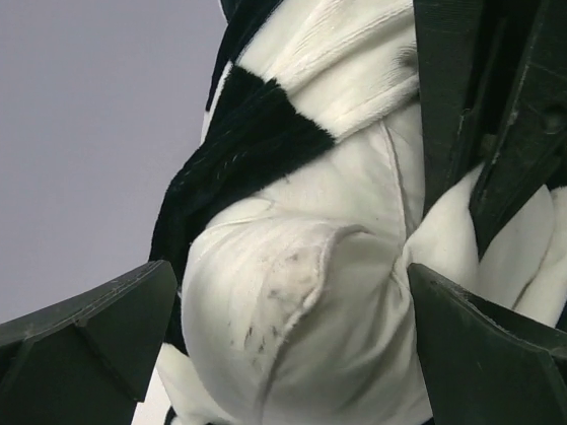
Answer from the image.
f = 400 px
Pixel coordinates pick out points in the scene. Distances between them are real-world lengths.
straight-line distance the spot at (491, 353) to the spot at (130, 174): 0.697 m
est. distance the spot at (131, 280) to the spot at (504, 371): 0.106 m
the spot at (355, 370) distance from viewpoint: 0.153 m
